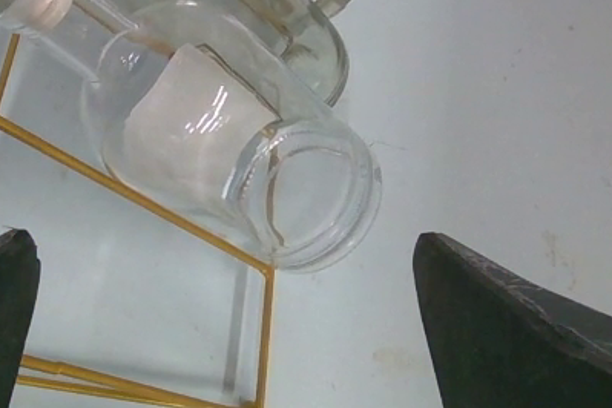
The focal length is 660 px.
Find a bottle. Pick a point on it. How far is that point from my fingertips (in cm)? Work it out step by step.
Where the fingertips would meet: pixel (219, 248), depth ≈ 14.9 cm
Bottle: pixel (213, 134), depth ≈ 28.3 cm
Forward = object depth - fingertip depth = 28.3 - 14.9 = 13.4 cm
Right of the fingertips ≈ -0.5 cm
Down from the fingertips ≈ -3.3 cm
Distance = √(forward² + right² + down²) = √(13.4² + (-0.5)² + (-3.3)²) = 13.8 cm
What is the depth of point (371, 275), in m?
0.418
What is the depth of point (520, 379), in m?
0.096
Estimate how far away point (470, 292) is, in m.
0.115
